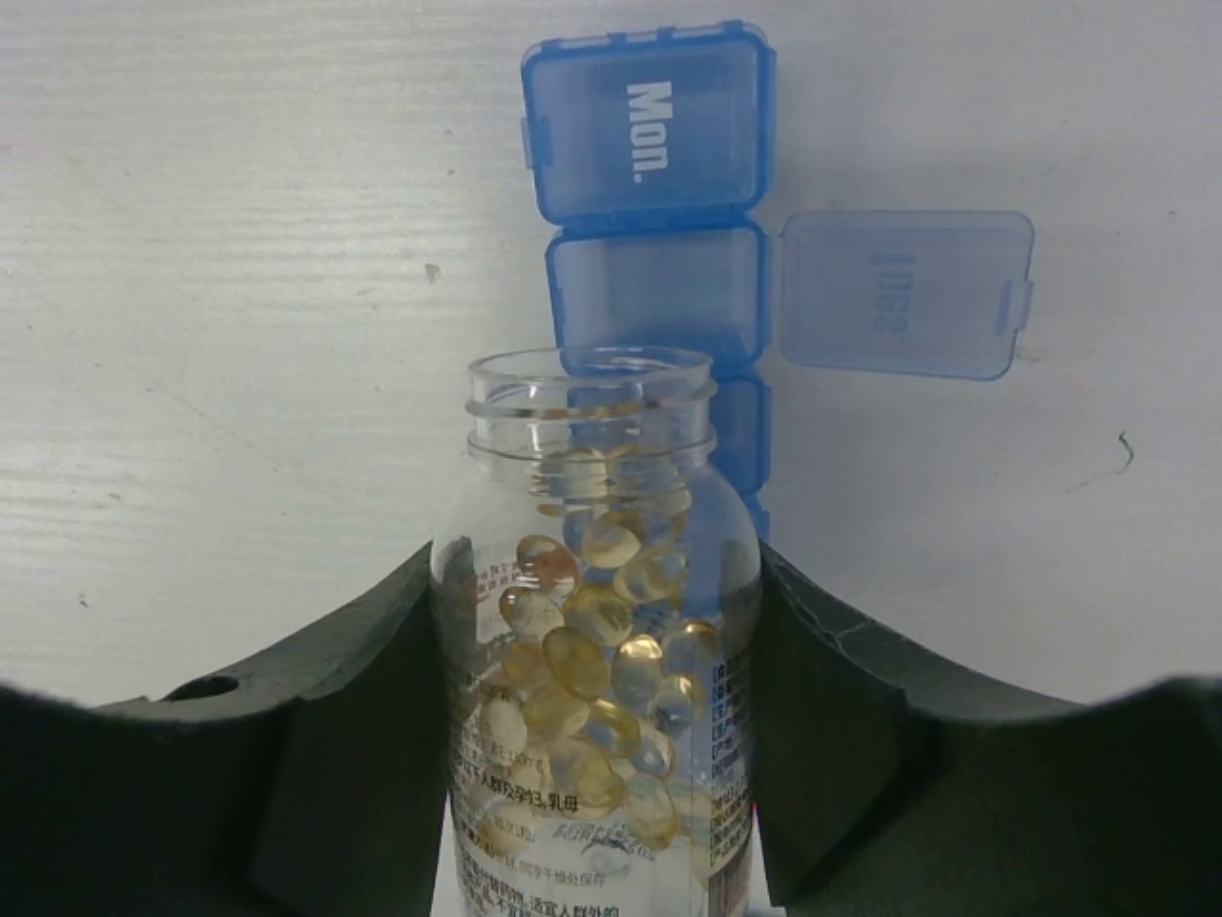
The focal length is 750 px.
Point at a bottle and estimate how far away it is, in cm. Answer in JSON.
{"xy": [596, 553], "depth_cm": 9.8}
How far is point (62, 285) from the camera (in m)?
0.16
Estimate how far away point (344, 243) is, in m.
0.15
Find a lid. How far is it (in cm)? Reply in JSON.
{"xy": [646, 128], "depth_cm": 11.7}
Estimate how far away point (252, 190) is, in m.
0.15
